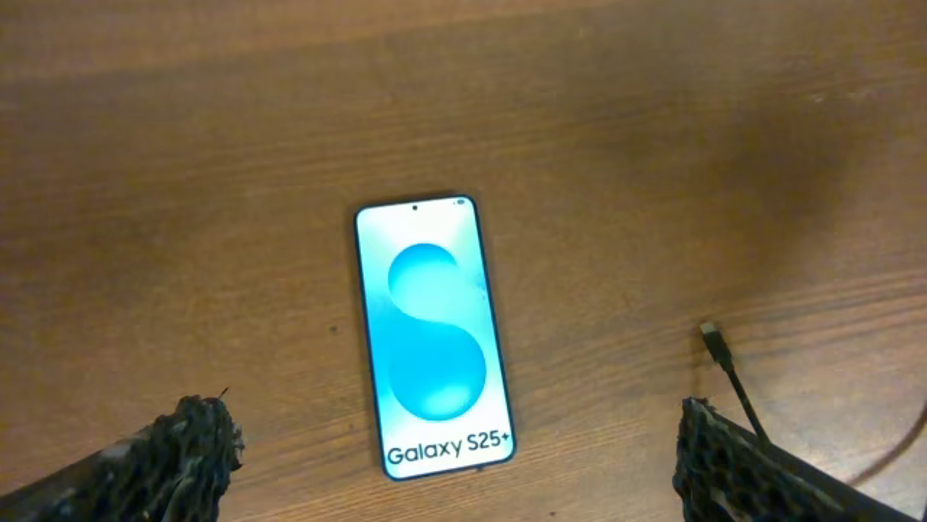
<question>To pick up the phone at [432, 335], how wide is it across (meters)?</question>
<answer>Somewhere near 0.074 m.</answer>
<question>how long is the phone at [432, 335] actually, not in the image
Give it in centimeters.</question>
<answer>Best guess, 15.6 cm.</answer>
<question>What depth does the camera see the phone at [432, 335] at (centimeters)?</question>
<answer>About 27.3 cm.</answer>
